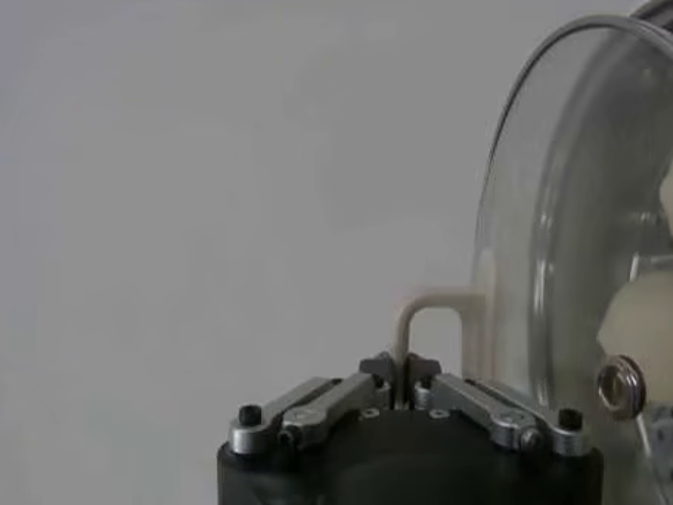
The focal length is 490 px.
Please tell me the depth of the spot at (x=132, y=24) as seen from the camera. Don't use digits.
fifty-three centimetres
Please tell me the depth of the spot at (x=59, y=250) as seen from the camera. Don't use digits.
fifty-one centimetres
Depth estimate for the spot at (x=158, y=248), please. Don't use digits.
fifty-one centimetres
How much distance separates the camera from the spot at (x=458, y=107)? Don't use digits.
fifty centimetres
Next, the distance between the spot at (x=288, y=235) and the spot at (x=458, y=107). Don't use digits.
twenty-two centimetres
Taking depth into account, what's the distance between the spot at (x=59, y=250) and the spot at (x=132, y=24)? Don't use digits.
twenty-five centimetres
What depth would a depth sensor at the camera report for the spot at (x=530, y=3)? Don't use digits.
fifty centimetres
